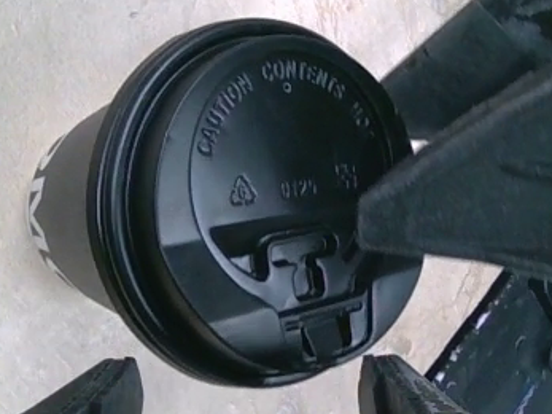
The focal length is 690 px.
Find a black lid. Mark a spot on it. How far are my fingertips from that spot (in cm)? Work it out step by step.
Where the fingertips would meet: pixel (252, 370), depth ~ 14.8 cm
Black lid: pixel (271, 137), depth ~ 15.3 cm
Forward = object depth - fingertip depth = 15.3 - 14.8 = 0.5 cm
Right of the fingertips ~ 0.4 cm
Down from the fingertips ~ -5.1 cm
Straight-line distance = sqrt(forward**2 + right**2 + down**2) = sqrt(0.5**2 + 0.4**2 + (-5.1)**2) = 5.1 cm
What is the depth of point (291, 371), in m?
0.156
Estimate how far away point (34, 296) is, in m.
0.239
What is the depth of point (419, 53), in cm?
18.5
